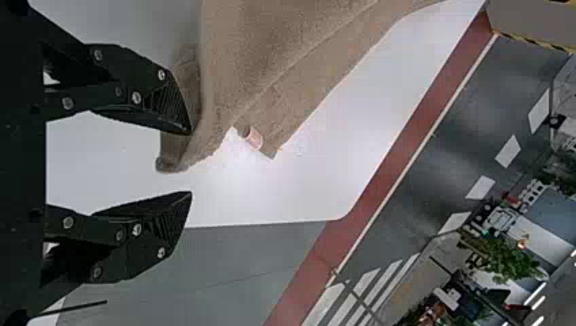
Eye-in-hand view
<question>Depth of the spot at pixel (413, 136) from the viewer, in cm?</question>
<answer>273.0 centimetres</answer>
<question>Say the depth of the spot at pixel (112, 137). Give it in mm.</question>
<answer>285 millimetres</answer>
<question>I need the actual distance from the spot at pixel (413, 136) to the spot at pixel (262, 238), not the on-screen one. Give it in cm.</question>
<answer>168.2 centimetres</answer>
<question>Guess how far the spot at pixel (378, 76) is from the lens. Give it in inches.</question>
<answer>19.3 inches</answer>
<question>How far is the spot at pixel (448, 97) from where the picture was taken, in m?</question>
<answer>2.763 metres</answer>
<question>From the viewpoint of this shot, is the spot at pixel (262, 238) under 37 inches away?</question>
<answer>No</answer>
